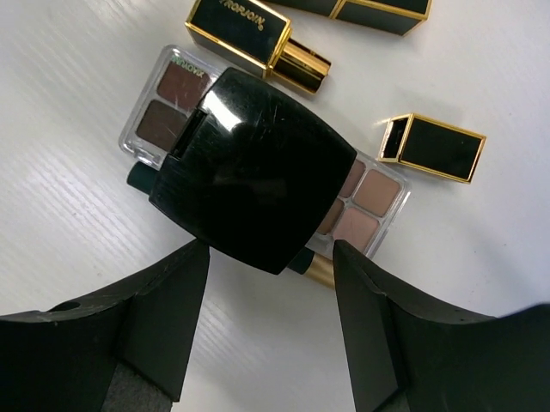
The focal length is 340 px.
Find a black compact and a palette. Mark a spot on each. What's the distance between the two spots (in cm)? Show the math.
Black compact: pixel (254, 171), depth ≈ 12.7 cm
Palette: pixel (180, 79), depth ≈ 15.2 cm
Difference across the image ≈ 5.6 cm
Depth difference = 15.2 - 12.7 = 2.5 cm
Total distance = √(difference across the image² + depth difference²) = √(5.6² + 2.5²) = 6.1 cm
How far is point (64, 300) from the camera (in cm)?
16.5
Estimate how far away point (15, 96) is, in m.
0.150
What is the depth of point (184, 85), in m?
0.152
